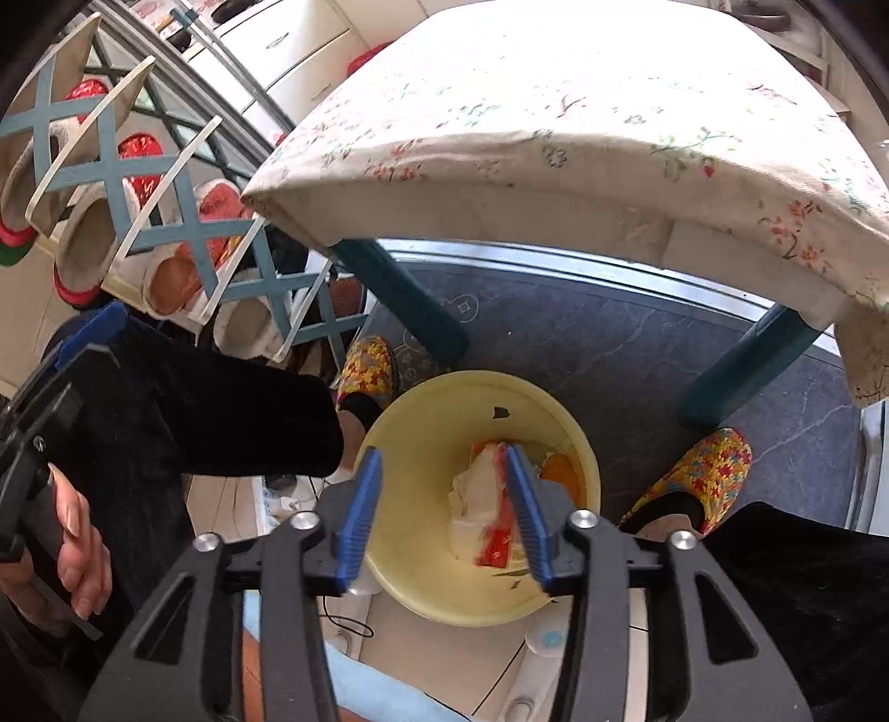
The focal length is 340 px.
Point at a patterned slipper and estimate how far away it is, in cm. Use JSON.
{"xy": [368, 372], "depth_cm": 57.0}
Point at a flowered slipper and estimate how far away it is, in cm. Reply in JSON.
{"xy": [711, 472], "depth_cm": 31.0}
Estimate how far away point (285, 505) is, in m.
0.592
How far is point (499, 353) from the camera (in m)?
0.566
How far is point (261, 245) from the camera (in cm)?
43.4
